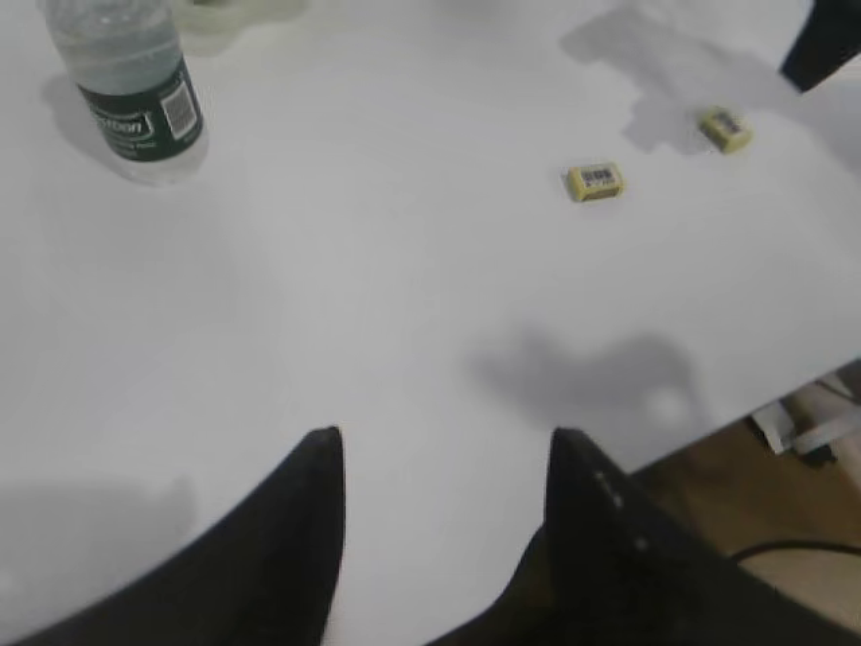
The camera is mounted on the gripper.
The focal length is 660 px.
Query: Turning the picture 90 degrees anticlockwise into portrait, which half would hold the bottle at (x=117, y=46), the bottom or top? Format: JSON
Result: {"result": "bottom"}
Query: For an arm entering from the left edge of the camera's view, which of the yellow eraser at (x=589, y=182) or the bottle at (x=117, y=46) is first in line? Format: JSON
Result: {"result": "the bottle"}
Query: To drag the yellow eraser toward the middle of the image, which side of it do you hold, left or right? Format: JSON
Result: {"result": "left"}
